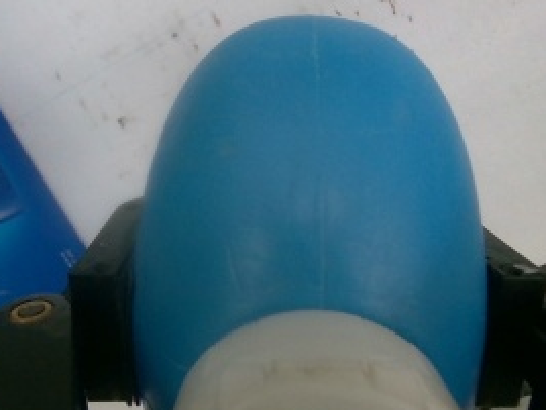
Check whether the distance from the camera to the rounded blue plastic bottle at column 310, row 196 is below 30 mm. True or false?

false

